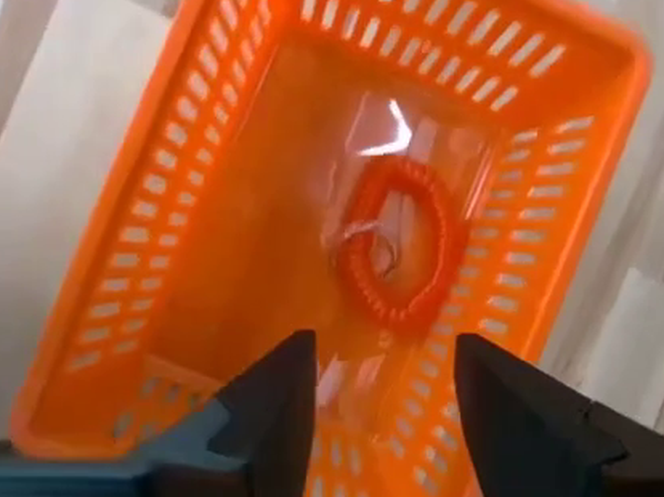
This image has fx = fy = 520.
Q: What's the camera depth reading for the orange coil at (396, 250) in centimeters?
A: I'd estimate 18 cm.
